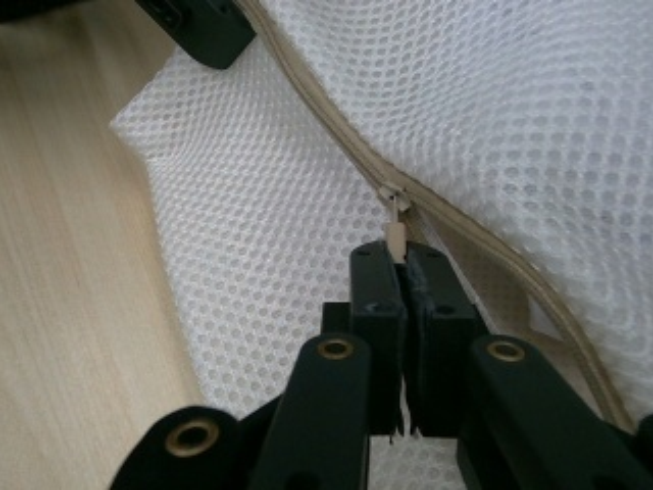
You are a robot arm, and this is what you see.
What's the distance to the point at <45, 235> from the camera position? Give it in cm.
17.5
In terms of distance to the camera, which is greater: the point at <90, 352> or the point at <362, 152>?
point at <90, 352>
Judge whether the point at <94, 241> lies more than 10 cm away from the camera. (yes/no)
Yes.
The point at <115, 70> — depth? Give it in cm.
22.3
Range to the point at <333, 64>? Give it in cm.
13.6
How far into the scene is the point at <33, 370>, counting from the camera? Give it in cm.
14.9
The point at <362, 152> to the point at <333, 64>, how far? Give it in cm.
3.8
